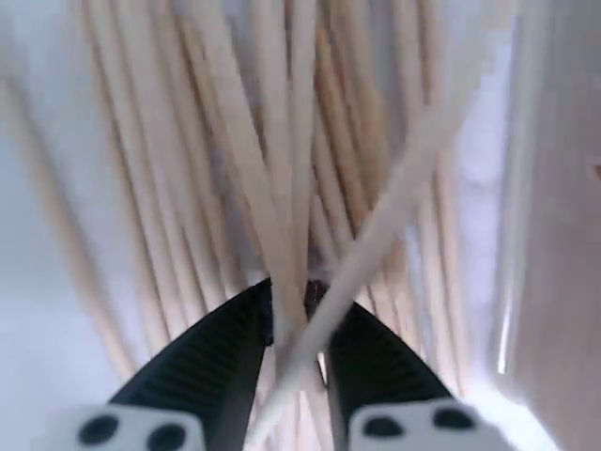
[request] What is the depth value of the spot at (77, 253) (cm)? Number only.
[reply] 12.6
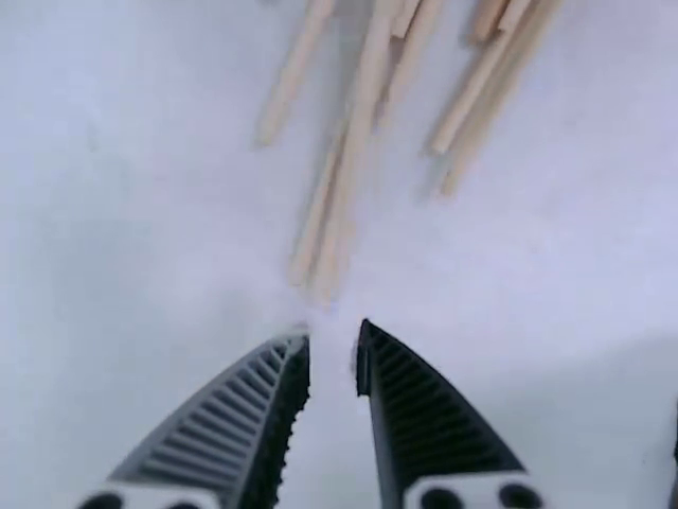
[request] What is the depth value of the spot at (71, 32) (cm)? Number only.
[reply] 15.4
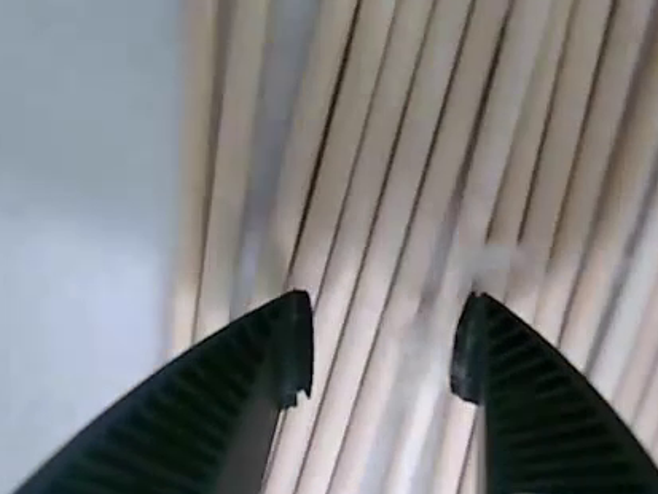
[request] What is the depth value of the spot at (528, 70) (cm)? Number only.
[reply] 12.5
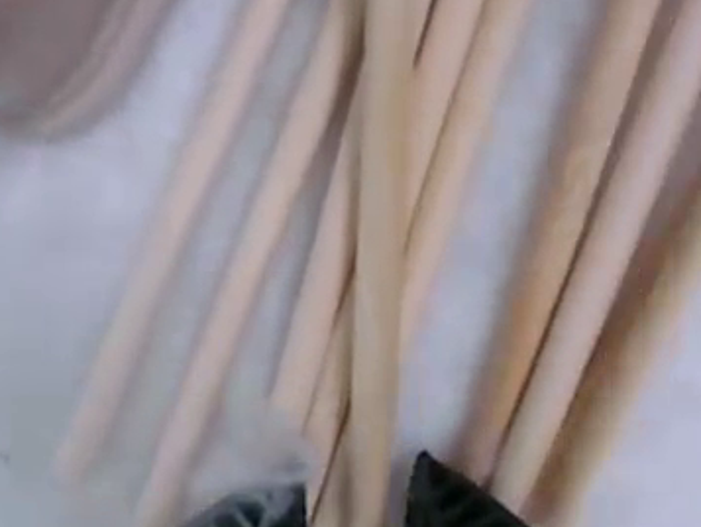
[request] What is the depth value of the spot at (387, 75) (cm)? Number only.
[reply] 13.0
